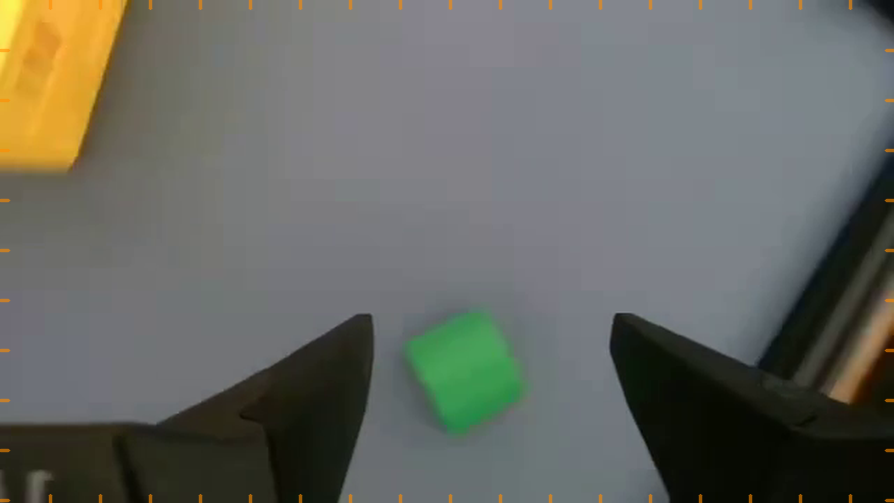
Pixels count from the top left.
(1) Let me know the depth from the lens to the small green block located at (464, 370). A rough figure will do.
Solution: roughly 145 millimeters
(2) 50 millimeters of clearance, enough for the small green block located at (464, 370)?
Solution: yes
